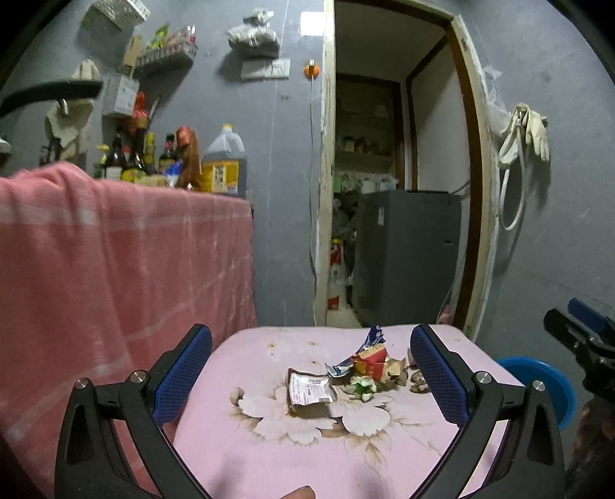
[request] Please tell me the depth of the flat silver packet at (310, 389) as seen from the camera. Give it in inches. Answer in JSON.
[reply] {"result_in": 9.1}
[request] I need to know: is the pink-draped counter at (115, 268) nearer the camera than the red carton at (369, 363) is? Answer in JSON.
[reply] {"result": true}
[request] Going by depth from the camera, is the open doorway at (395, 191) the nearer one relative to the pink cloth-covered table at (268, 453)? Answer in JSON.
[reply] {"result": false}
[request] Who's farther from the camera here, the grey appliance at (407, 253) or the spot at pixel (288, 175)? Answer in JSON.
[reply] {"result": "grey appliance at (407, 253)"}
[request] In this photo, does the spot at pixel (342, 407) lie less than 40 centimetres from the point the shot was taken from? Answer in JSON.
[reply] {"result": true}
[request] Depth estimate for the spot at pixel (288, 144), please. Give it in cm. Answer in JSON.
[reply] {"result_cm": 69.1}
